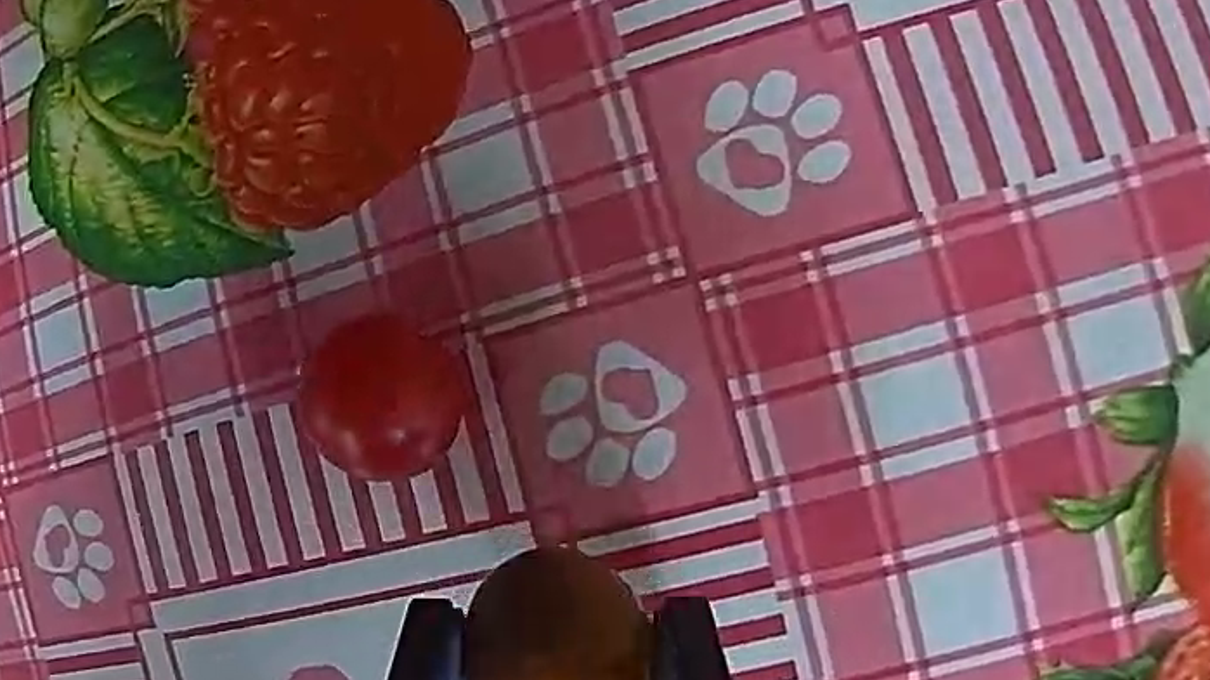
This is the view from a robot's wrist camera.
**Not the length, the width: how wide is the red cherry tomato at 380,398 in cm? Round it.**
2 centimeters

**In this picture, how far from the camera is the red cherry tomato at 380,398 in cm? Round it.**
13 centimeters

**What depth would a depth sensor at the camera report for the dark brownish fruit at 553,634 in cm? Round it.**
12 centimeters

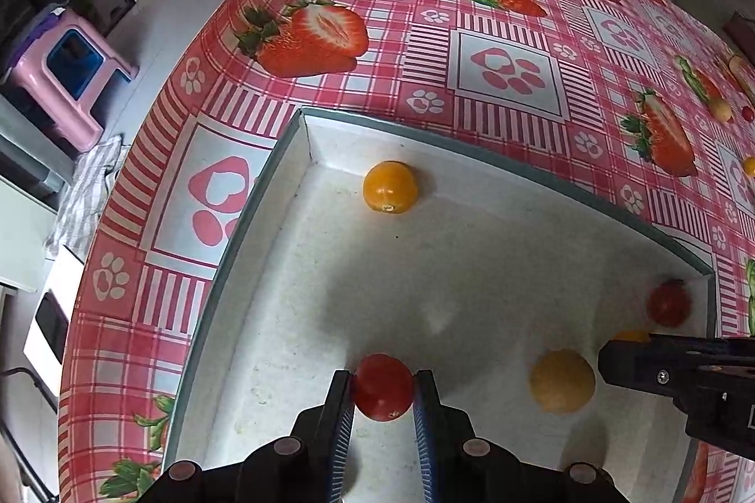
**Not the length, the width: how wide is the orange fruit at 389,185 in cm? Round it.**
2 centimeters

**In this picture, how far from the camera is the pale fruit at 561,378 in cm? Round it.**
11 centimeters

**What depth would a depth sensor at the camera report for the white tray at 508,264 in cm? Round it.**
14 centimeters

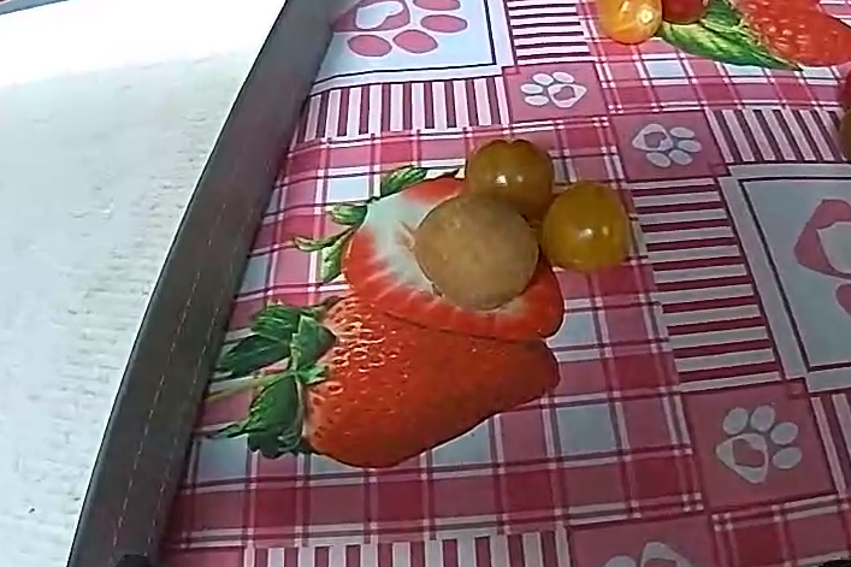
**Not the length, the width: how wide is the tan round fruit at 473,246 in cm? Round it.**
3 centimeters

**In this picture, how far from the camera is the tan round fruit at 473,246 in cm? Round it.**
16 centimeters

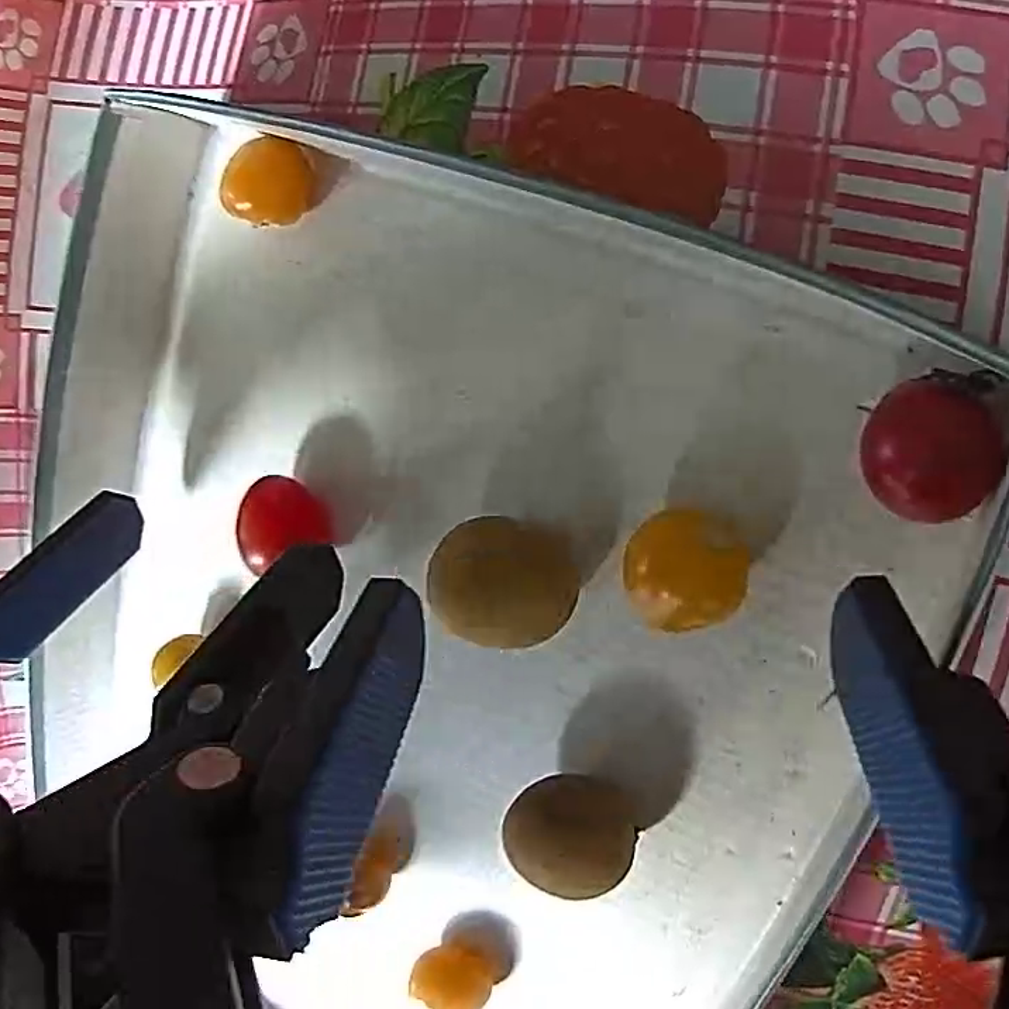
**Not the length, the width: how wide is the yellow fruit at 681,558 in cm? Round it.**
2 centimeters

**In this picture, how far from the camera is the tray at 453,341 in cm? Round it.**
18 centimeters

